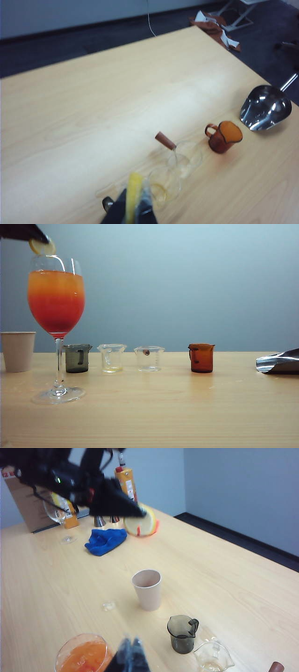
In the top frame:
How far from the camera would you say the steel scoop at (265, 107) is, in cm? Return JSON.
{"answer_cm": 64.8}
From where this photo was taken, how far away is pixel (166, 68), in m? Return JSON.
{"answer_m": 0.663}
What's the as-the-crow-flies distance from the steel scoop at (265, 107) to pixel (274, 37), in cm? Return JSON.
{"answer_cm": 297.6}
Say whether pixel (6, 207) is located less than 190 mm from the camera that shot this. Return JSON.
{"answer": false}
